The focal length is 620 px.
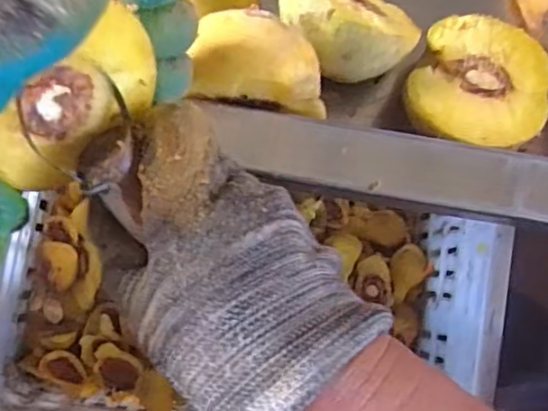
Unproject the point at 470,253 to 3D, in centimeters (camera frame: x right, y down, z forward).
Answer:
(14.5, 3.6, 45.7)

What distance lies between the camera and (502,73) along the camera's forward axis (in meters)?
0.27

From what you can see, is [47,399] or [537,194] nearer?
[537,194]

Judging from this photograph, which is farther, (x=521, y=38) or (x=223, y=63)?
(x=521, y=38)

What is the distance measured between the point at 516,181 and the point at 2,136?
189mm

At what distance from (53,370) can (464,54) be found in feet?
1.19

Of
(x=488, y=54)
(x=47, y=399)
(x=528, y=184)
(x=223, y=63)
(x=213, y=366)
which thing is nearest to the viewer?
(x=213, y=366)

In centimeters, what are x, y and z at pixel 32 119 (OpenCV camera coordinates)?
(-7.1, -2.5, 18.2)

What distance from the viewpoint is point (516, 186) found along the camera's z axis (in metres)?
0.25

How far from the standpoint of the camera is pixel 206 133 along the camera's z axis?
0.19 metres

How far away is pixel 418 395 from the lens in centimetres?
19.0

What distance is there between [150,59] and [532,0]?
0.659 feet

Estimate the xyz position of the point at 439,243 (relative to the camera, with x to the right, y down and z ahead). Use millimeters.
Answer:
(140, 33, 524)

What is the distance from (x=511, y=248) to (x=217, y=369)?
313 mm

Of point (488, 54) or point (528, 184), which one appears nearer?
point (528, 184)

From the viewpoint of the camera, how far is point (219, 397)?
180mm

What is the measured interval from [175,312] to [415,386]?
7.9 cm

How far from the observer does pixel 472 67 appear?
27.2cm

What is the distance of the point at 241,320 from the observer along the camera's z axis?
0.18m

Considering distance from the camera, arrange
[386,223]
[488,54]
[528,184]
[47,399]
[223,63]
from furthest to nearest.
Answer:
[386,223]
[47,399]
[488,54]
[528,184]
[223,63]

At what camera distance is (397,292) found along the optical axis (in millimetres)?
534

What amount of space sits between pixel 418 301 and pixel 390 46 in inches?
13.06

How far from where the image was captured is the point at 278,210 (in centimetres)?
19.2
